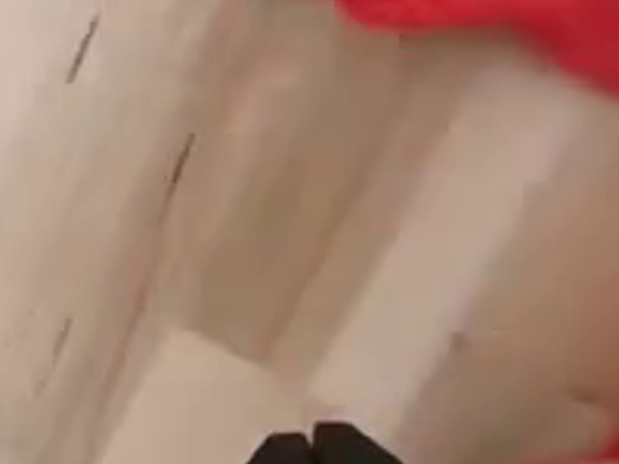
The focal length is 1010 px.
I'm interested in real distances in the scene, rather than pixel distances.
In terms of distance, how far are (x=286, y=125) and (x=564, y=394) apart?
3.03 inches

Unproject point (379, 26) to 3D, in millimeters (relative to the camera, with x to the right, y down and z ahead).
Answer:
(11, -35, 177)

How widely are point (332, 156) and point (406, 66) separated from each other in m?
0.021

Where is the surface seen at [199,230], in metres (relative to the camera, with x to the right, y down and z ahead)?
(-0.021, 0.000, 0.192)

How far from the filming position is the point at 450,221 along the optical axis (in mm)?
196

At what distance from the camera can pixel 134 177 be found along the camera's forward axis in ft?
0.622

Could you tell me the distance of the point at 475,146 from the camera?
194 millimetres

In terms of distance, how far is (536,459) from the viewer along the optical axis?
20.5 cm

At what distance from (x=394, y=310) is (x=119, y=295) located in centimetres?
5.4

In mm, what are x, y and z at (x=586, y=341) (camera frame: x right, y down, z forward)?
(54, 22, 202)

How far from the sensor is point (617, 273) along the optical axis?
20.0cm

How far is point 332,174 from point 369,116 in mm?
13

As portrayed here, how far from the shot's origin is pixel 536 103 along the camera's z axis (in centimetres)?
19.4

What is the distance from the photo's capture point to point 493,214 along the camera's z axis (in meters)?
0.197

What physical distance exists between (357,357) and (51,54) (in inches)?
3.24

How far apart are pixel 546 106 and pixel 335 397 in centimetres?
6.8

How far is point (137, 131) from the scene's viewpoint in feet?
0.618

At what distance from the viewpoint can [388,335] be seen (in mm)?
198
